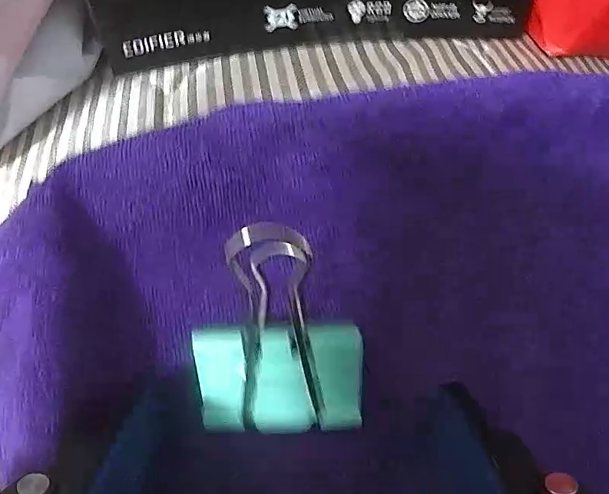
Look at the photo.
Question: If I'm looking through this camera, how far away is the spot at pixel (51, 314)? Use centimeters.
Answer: 10.4 cm

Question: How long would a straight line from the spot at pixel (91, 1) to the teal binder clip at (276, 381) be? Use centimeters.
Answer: 16.8 cm

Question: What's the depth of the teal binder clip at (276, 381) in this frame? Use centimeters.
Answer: 11.3 cm

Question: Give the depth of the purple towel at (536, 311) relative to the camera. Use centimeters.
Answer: 13.4 cm

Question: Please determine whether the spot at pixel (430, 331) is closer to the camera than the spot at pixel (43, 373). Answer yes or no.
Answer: No

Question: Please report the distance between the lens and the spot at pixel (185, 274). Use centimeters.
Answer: 13.5 cm

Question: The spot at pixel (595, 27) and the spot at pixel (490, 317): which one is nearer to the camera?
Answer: The spot at pixel (490, 317)

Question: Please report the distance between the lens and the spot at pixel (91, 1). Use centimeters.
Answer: 16.4 cm

